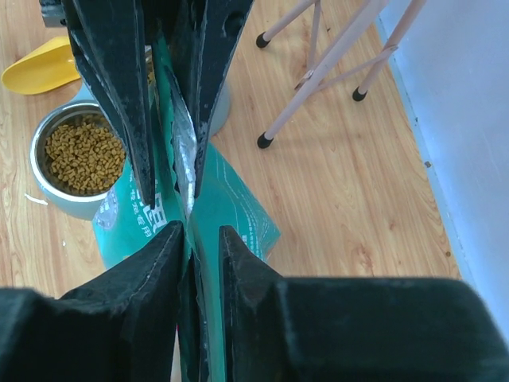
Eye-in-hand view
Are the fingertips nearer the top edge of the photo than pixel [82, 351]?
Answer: Yes.
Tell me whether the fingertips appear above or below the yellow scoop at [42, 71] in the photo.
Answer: Below.
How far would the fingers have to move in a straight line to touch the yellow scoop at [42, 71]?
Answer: 42cm.
